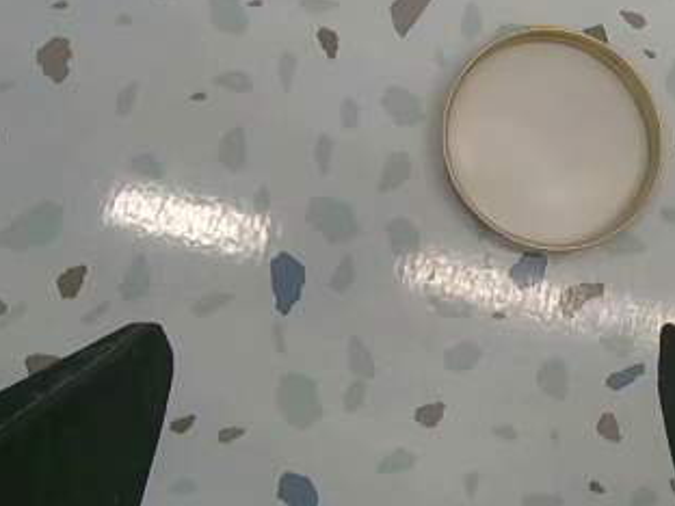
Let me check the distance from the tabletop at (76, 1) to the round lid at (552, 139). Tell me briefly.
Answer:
It's about 184 mm.
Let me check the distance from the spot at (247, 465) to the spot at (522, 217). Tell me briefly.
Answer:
It's about 132 mm.
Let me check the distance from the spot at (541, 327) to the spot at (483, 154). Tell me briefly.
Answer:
It's about 68 mm.
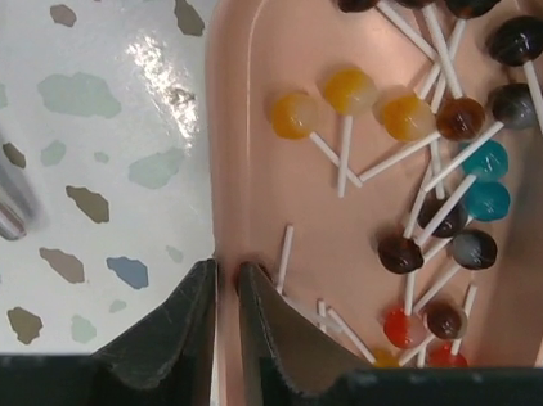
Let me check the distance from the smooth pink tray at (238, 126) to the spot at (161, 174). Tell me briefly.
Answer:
It's about 35 mm.
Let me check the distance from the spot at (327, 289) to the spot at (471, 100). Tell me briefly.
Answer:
It's about 82 mm.
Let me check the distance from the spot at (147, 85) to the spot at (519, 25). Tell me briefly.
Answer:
It's about 112 mm.
